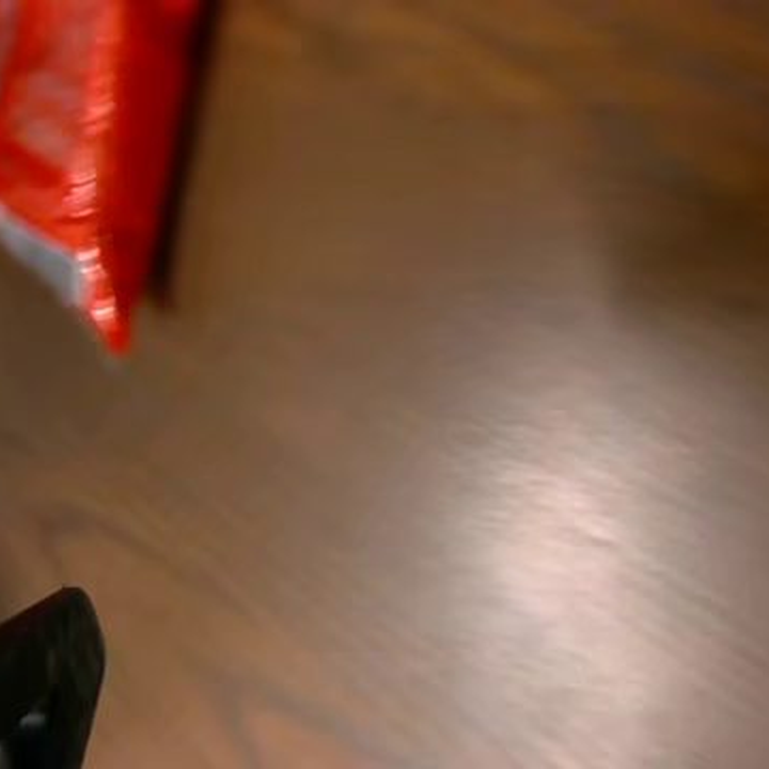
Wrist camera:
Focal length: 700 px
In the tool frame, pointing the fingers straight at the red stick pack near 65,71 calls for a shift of 103 mm left and 70 mm up.
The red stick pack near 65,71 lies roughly 185 mm from the fingertips.
